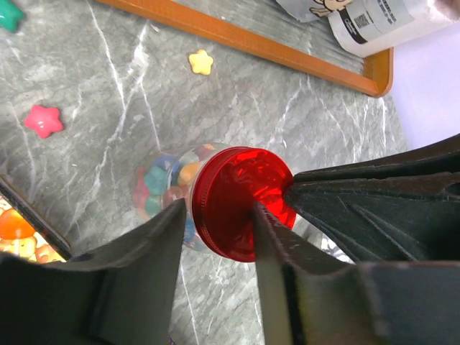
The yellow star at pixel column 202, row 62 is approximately 22 mm in width.
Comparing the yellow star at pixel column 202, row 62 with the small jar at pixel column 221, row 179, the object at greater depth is the yellow star.
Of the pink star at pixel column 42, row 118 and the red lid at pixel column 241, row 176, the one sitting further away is the pink star.
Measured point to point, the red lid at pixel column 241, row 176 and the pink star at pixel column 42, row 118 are 157 mm apart.
